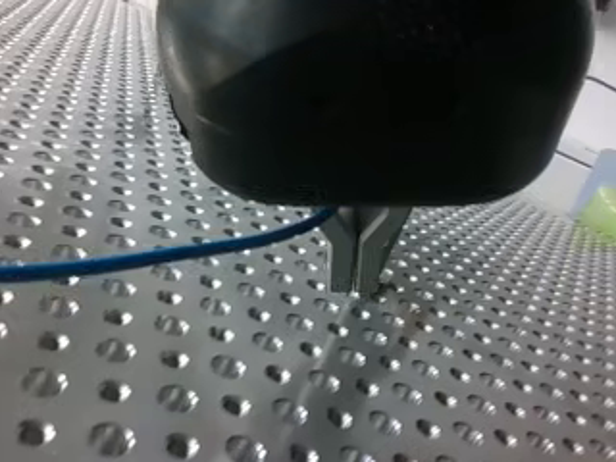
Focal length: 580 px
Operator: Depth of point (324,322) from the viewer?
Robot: About 19.3 centimetres.
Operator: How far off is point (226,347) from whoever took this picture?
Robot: That's 15.8 centimetres.
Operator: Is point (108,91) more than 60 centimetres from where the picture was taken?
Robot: no
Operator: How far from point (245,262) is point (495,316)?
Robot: Looks like 12.0 centimetres.
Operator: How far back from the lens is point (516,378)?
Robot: The depth is 21.0 centimetres.
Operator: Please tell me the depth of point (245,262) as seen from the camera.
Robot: 21.0 centimetres from the camera.
